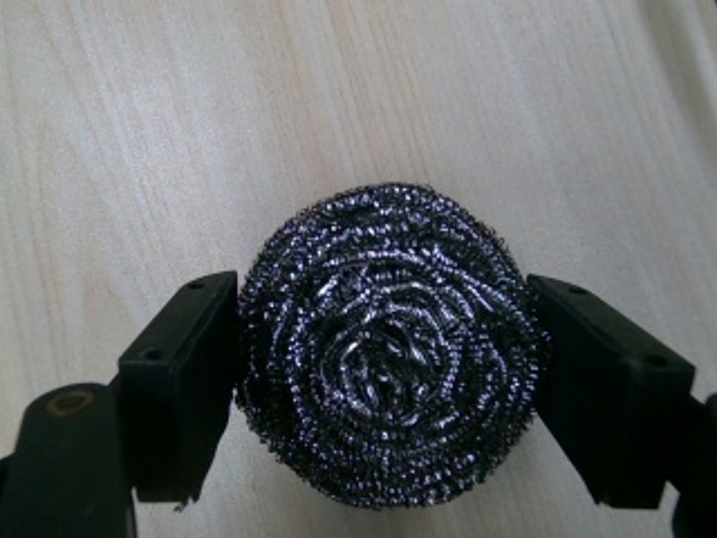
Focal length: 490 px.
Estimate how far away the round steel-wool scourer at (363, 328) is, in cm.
8.2
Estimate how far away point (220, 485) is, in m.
0.123
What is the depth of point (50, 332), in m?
0.126
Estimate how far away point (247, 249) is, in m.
0.122
